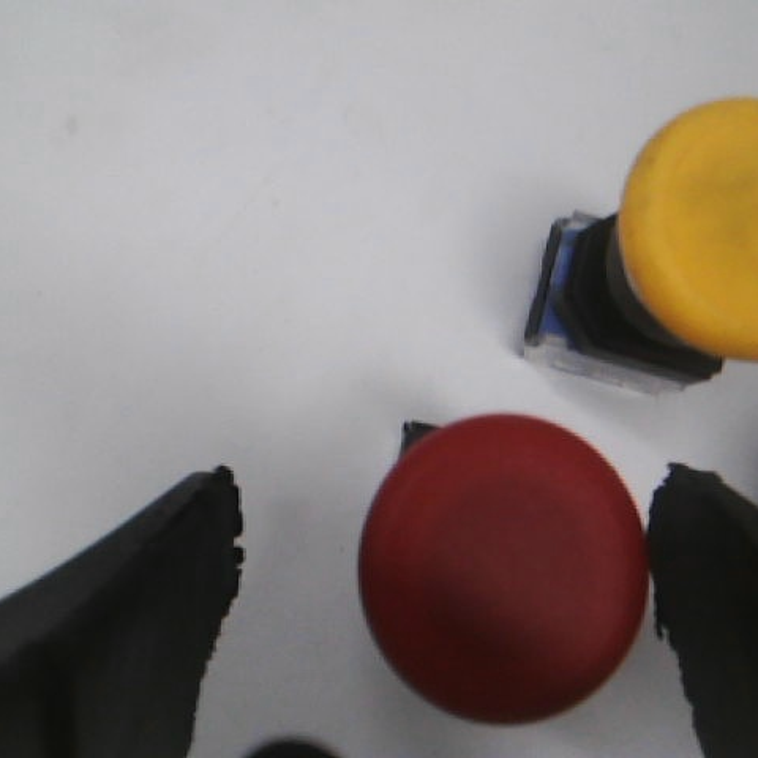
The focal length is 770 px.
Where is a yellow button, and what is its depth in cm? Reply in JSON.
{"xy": [749, 217], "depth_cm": 11.2}
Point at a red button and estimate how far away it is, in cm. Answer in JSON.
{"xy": [506, 569], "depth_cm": 10.0}
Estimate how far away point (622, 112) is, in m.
0.20
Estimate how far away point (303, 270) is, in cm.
18.0
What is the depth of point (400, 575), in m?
0.10
